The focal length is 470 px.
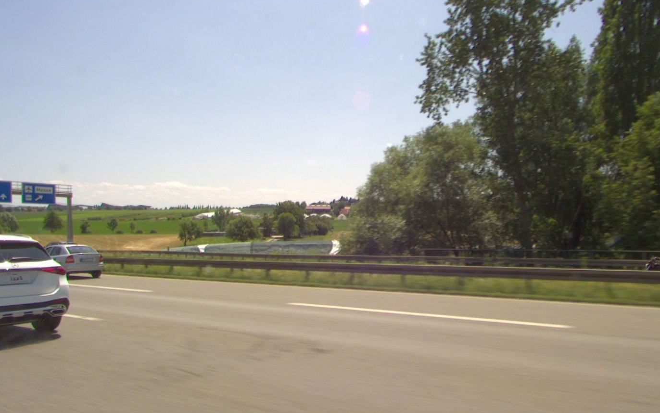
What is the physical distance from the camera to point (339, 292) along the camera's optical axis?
567 inches

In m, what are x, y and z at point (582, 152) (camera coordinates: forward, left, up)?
(33.83, -18.46, 3.75)

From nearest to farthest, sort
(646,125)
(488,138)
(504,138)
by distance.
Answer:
1. (646,125)
2. (504,138)
3. (488,138)

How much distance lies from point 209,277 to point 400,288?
869cm

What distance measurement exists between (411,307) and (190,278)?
12048 millimetres

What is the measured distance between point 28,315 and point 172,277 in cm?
1491

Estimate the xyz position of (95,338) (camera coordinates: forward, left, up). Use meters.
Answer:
(7.70, 3.76, -2.04)

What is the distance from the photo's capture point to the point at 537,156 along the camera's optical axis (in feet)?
124

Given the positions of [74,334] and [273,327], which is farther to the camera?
[273,327]

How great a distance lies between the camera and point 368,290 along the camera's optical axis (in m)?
14.8

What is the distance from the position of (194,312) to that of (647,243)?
2783cm

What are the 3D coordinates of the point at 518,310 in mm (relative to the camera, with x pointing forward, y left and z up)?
(10337, -4263, -2257)

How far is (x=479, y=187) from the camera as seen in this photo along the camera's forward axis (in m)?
42.7

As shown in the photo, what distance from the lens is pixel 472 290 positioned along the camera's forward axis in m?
13.5

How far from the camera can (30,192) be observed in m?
61.6

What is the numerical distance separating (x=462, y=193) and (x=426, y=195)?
322 cm

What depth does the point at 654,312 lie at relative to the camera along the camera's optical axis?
32.8 ft

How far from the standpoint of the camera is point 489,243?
38.6 meters

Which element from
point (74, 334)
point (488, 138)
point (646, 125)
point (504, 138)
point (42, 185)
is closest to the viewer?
point (74, 334)

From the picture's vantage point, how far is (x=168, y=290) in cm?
1553

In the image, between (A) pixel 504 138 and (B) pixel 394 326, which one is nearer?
(B) pixel 394 326

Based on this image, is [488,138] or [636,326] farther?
[488,138]

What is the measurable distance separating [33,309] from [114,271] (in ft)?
51.1
